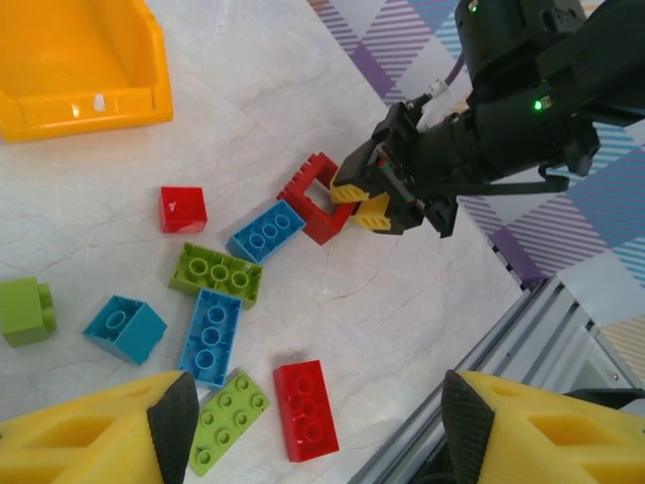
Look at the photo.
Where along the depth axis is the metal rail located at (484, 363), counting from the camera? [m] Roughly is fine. 0.40m.
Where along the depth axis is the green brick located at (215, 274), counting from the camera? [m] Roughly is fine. 0.30m.
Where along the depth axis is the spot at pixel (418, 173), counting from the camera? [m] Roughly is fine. 0.30m.
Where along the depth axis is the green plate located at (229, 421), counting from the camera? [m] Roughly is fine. 0.26m.
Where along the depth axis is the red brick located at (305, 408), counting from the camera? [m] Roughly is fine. 0.28m.
